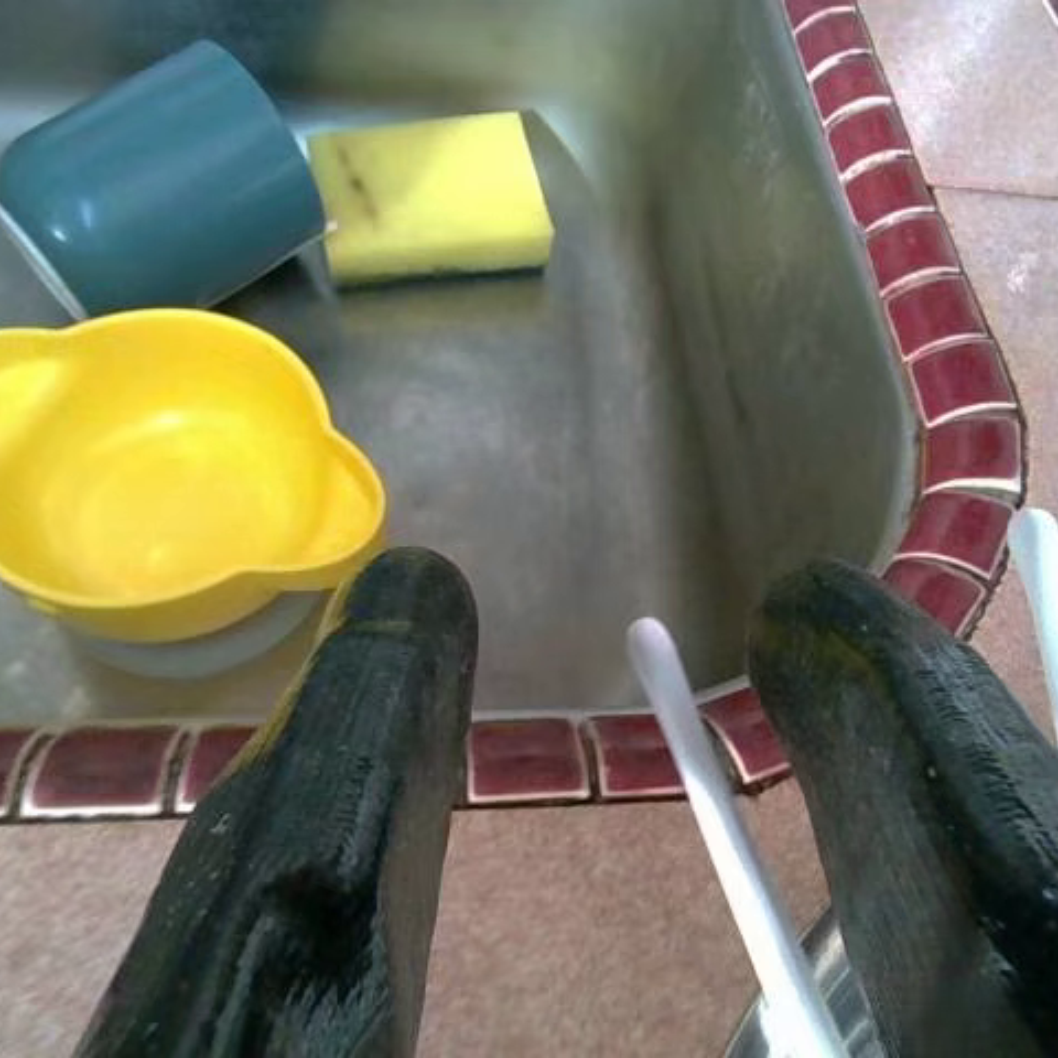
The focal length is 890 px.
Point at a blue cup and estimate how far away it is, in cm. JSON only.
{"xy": [120, 199], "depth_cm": 28.6}
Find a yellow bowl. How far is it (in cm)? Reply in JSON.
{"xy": [148, 472], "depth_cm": 26.6}
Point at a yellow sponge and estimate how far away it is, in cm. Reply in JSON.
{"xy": [424, 197], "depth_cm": 35.0}
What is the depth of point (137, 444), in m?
0.269
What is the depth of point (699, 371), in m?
0.299
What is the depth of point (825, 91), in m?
0.227
